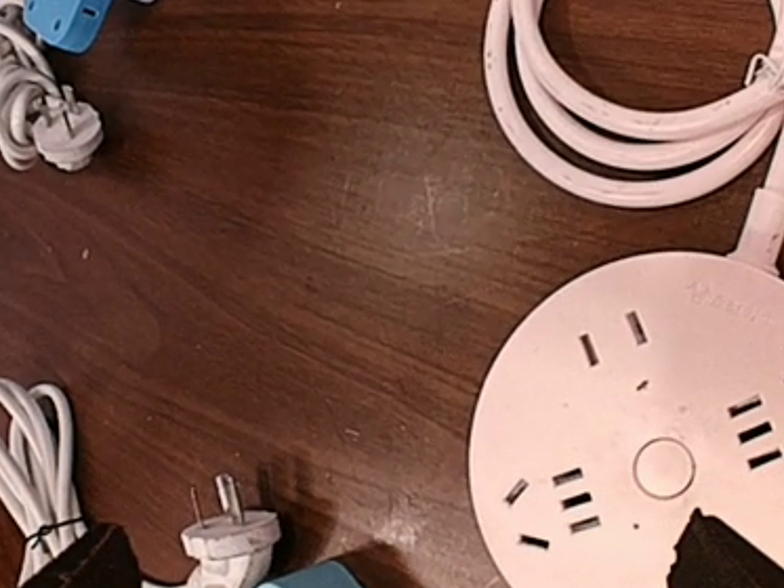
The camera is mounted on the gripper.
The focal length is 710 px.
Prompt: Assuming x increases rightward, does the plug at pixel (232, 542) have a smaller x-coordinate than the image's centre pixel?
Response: yes

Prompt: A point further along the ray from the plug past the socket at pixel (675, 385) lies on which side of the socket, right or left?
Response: right

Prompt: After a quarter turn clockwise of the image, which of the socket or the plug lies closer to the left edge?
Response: the plug

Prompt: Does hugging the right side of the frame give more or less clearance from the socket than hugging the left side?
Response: less

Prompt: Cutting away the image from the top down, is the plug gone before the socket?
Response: no

